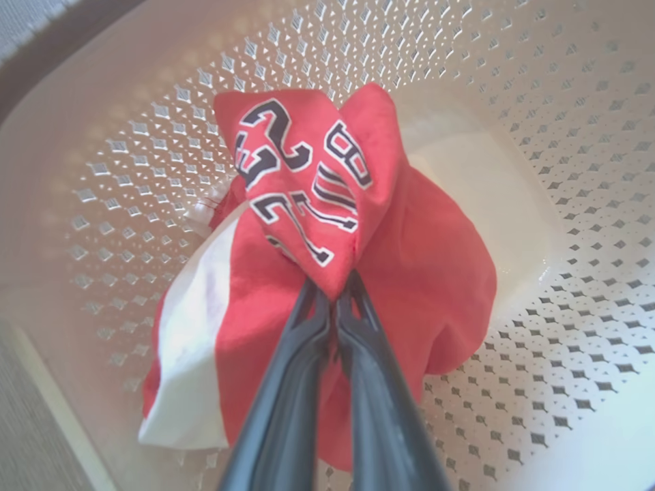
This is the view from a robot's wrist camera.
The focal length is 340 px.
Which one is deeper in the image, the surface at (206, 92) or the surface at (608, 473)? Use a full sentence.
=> Between the surface at (206, 92) and the surface at (608, 473), the one that lies farther from the camera is the surface at (206, 92).
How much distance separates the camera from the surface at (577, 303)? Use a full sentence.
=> From the lens, the surface at (577, 303) is about 19.7 cm away.
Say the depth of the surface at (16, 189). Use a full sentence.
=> The distance from the camera to the surface at (16, 189) is 12.6 cm.
